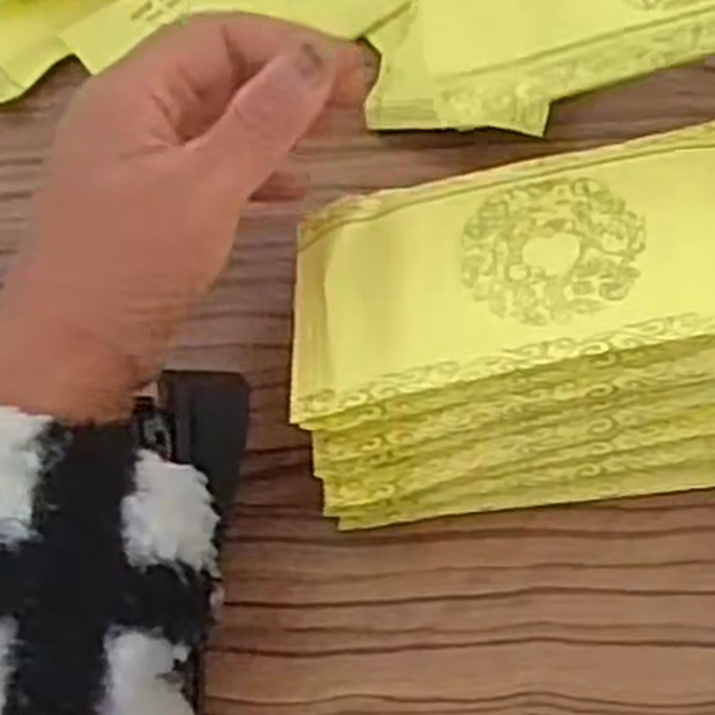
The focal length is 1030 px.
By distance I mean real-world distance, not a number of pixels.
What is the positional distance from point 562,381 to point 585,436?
0.028 metres

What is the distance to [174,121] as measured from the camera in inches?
13.61

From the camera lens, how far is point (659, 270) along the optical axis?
0.322 m

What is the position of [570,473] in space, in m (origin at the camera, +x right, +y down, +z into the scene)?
(0.076, 0.041, 0.359)

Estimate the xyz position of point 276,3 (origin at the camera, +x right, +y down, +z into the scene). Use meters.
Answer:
(-0.034, -0.164, 0.516)

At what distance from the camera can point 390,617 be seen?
0.368 meters

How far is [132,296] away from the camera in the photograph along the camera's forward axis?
320mm

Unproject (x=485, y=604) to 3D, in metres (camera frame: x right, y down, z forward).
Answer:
(0.046, 0.088, 0.362)

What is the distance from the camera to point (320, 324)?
0.358m

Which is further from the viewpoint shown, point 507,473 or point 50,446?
point 507,473

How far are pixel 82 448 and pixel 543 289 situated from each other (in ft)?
0.476

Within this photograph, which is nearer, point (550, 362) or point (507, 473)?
point (550, 362)

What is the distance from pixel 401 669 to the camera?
0.357m

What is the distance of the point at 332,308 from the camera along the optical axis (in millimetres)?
358

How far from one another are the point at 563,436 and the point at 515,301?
5.0 cm

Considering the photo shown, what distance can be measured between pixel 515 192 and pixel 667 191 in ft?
0.169

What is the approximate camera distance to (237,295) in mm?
438

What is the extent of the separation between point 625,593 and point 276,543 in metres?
0.130

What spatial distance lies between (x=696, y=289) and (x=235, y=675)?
0.203 m

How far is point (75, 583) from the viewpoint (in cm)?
29.9
